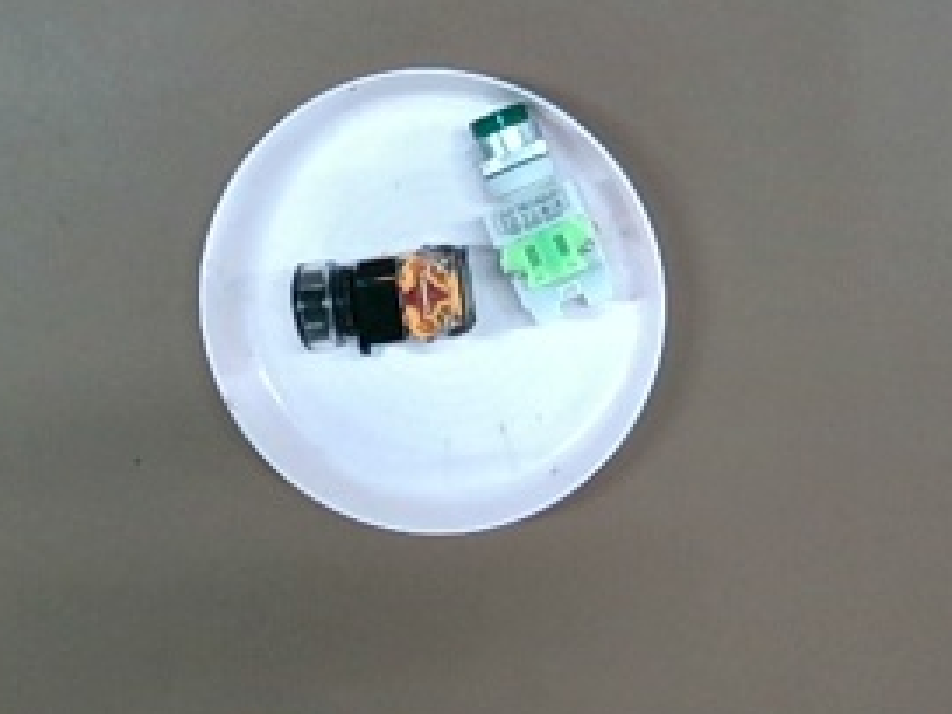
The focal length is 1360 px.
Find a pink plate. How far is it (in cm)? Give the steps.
Pixel: (432, 463)
Edges: (266, 135), (598, 467)
Apparent span = √((598 - 266)² + (467 - 135)²) = 470 px
Actual span ≈ 18.6 cm
Depth = focal length · actual span / apparent span = 1360 · 18.6 / 470 = 53.8 cm
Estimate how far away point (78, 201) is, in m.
0.555
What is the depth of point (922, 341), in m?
0.545
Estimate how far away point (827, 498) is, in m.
0.554
